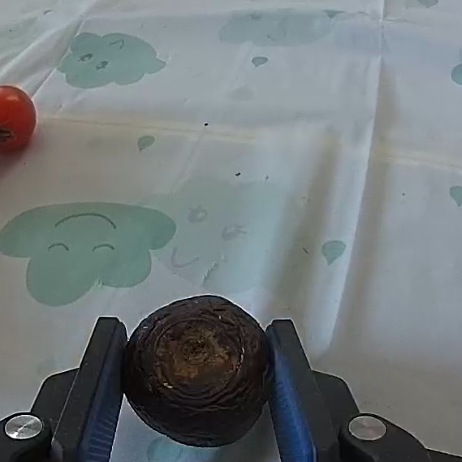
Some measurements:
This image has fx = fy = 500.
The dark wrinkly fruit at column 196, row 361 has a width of 0.034 m.
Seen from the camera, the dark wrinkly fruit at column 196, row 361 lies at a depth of 0.106 m.
